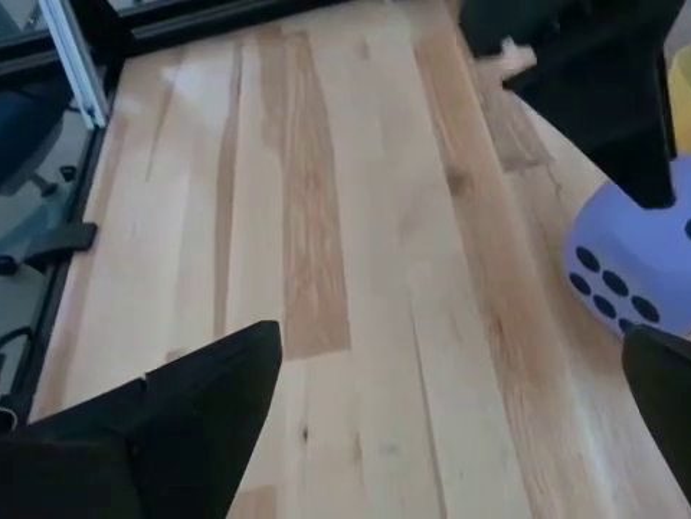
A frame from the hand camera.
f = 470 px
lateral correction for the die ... 11.3 cm to the right
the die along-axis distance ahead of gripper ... 11.5 cm
